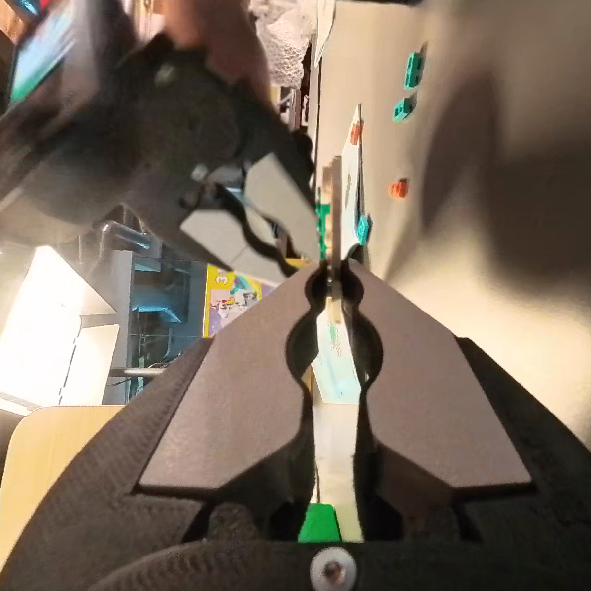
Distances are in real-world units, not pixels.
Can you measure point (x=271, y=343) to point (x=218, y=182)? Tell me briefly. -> From point (x=271, y=343) to point (x=218, y=182) it is 0.155 metres.
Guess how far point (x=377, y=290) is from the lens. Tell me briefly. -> From the lens, point (x=377, y=290) is about 0.112 metres away.
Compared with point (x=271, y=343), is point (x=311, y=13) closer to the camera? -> No
